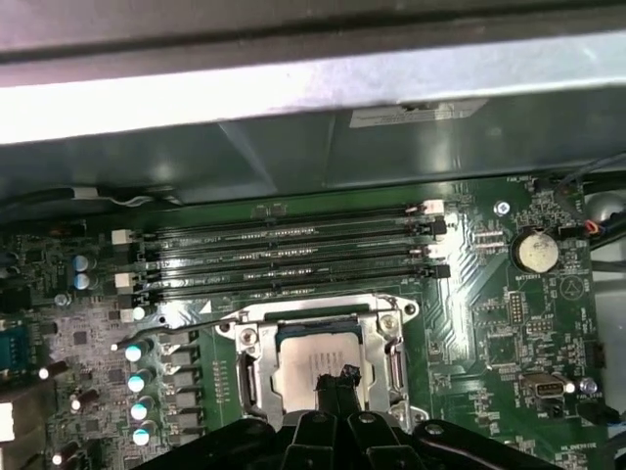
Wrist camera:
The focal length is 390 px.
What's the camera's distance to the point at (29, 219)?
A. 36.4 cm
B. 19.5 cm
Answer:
B
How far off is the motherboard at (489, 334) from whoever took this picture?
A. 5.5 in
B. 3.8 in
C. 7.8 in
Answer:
C
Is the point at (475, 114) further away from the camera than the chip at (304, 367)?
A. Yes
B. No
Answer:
B
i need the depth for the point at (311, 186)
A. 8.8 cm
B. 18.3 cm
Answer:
B
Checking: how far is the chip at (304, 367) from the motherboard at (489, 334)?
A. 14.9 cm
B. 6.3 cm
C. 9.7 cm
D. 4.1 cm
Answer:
C
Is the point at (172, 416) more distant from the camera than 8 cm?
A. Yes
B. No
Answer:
A
